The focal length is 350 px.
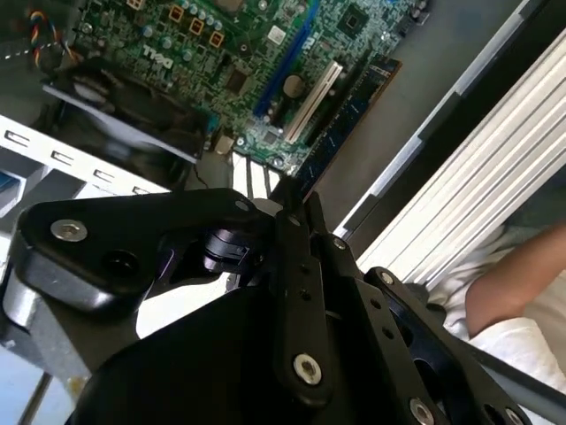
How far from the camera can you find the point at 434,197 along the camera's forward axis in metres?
0.439

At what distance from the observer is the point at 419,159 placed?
0.217 meters

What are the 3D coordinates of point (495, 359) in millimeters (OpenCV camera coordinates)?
(284, 196, 460)

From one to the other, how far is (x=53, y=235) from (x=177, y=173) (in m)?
0.159

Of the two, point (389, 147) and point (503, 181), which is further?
point (503, 181)

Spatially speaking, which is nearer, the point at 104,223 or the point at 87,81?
the point at 104,223

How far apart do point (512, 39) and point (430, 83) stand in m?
0.078

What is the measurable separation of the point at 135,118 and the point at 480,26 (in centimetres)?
23.9

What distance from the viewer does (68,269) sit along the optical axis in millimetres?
64

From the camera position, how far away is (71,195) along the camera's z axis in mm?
326

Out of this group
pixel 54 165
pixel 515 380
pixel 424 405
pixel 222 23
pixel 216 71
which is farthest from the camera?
pixel 515 380

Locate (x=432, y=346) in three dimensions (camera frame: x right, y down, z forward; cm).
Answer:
(4.1, 3.6, 9.4)

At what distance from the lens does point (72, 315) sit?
6.6cm

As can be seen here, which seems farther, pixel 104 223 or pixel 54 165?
pixel 54 165

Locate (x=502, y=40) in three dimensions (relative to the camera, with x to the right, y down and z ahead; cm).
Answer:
(11.9, -9.3, 18.7)

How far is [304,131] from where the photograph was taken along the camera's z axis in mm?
359

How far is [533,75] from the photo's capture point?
367mm

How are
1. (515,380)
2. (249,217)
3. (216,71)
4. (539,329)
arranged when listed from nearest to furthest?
(249,217), (216,71), (515,380), (539,329)

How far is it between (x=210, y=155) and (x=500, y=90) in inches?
8.85

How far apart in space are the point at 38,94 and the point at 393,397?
25.9cm

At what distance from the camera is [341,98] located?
34.4 centimetres

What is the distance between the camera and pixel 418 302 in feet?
0.361

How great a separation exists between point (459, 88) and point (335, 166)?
0.495 feet
